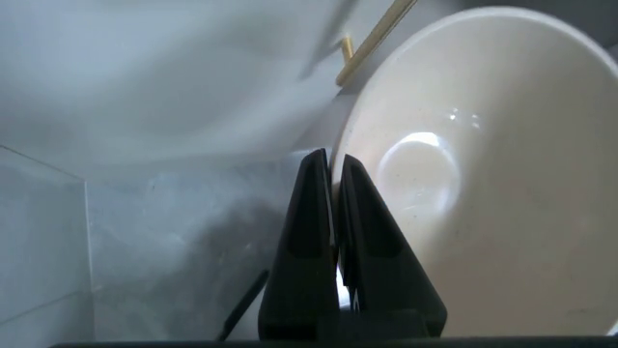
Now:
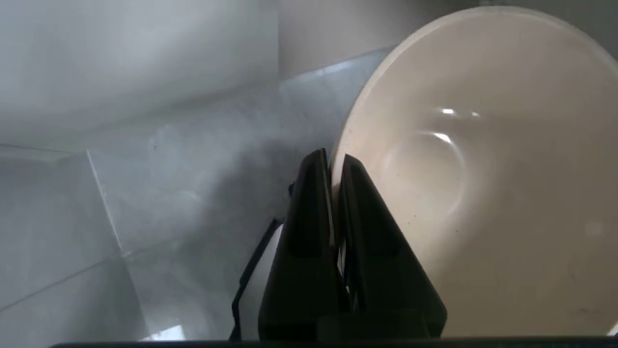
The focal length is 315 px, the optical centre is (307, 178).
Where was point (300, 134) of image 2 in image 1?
[286, 199]
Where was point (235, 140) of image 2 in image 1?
[228, 194]
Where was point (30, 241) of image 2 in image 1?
[34, 258]
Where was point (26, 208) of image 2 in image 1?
[37, 226]
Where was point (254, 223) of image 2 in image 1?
[230, 274]
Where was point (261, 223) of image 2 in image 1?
[236, 275]
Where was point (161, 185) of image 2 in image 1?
[150, 224]
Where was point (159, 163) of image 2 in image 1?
[154, 204]
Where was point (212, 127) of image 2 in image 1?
[211, 179]
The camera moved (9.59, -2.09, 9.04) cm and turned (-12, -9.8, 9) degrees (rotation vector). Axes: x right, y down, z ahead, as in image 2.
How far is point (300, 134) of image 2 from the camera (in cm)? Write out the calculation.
Same point in image 1: (286, 199)
Lens distortion: small
With the camera's turn undone = (286, 199) rotated by (12, 9.8, -9) degrees = (338, 132)
Shift in x = 338 − 300 = 38 px
Pixels from centre = 338 − 307 = 31 px
Depth = (focal length × move right − pixels from centre × move ahead) ÷ shift = (315 × 9.59 − 31 × 9.04) ÷ 38 = (3020.85 − 280.24) ÷ 38 = 2740.61 ÷ 38 = 72.1 cm
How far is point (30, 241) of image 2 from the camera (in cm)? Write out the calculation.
Same point in image 1: (34, 258)
Lens distortion: small
With the camera's turn undone = (34, 258) rotated by (12, 9.8, -9) degrees = (133, 217)
Shift in x = 133 − 30 = 103 px
Pixels from centre = 133 − 307 = -174 px
Depth = (focal length × move right − pixels from centre × move ahead) ÷ shift = (315 × 9.59 − (-174) × 9.04) ÷ 103 = (3020.85 − (-1572.96)) ÷ 103 = 4593.81 ÷ 103 = 44.6 cm
